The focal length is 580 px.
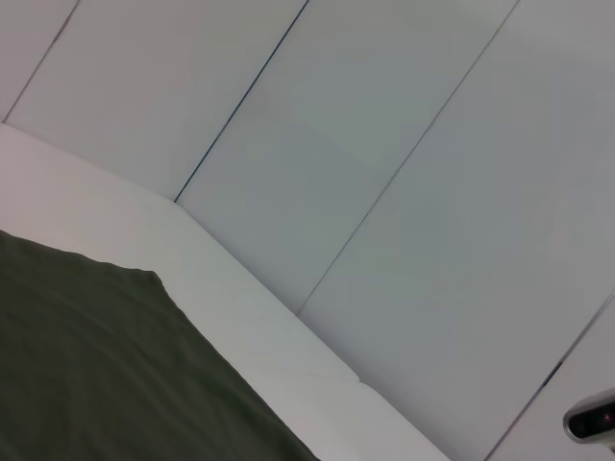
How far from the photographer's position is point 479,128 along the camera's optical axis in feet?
3.222

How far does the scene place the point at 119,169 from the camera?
1.128 metres

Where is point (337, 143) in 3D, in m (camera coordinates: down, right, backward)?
(-0.174, 0.069, -1.111)

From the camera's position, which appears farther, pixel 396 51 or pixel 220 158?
pixel 220 158

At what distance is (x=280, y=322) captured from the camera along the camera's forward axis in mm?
921

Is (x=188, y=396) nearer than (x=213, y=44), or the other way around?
(x=188, y=396)

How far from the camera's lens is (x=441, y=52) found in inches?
41.15

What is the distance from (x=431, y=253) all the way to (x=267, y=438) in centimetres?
53.6

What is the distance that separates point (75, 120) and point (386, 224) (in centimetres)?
56.8

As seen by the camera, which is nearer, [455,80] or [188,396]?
[188,396]

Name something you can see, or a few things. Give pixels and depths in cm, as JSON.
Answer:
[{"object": "white table", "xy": [251, 327], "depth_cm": 80.4}, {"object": "navy green shirt", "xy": [95, 365], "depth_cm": 45.3}]

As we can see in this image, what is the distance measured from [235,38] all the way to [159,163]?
28.9cm

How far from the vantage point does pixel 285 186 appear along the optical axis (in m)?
1.147

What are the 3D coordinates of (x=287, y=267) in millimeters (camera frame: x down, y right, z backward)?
(62, -25, -1104)

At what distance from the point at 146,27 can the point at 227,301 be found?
51.1cm

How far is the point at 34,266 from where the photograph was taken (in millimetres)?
538

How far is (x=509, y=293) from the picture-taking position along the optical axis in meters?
0.896

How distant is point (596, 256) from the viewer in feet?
2.790
